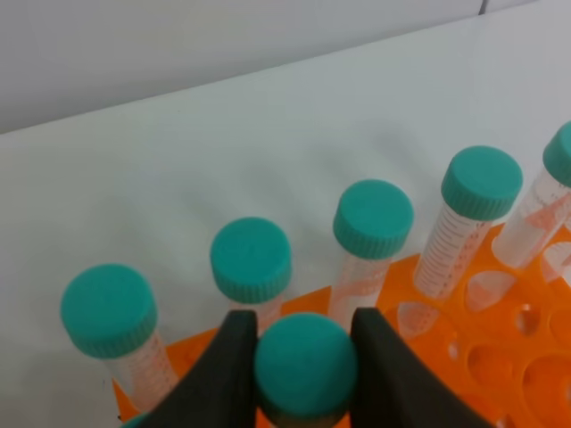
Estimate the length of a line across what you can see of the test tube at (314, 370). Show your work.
Actual size ≈ 2.0 cm
Edges: (254, 370), (357, 370)
Size in the image = 357 - 254 = 103 px
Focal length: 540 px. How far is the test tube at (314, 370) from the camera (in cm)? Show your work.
Distance from the camera = focal length · actual size / size in the image = 540 · 2.0 / 103 = 10.5 cm
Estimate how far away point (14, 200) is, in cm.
27.7
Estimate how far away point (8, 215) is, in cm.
27.1
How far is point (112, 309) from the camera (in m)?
0.121
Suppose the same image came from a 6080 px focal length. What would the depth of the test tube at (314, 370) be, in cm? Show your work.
Distance from the camera = focal length · actual size / size in the image = 6080 · 2.0 / 103 = 118.1 cm
